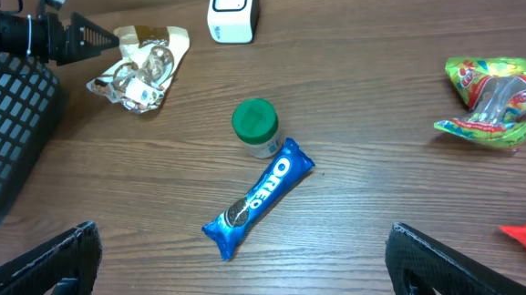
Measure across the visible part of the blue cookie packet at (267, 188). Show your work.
Physical size ≈ 17.9 cm
Edges: (216, 243), (302, 152)
Apparent size = √((302 − 216)² + (243 − 152)²) = 125 px
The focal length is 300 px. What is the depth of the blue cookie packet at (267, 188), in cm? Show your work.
Depth = focal length × physical size ÷ apparent size = 300 × 17.9 ÷ 125 = 43.0 cm
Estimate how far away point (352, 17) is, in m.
0.570
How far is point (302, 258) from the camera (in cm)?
40.5
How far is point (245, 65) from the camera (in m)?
0.584
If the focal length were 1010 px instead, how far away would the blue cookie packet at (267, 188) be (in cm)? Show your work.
Depth = focal length × physical size ÷ apparent size = 1010 × 17.9 ÷ 125 = 144.6 cm
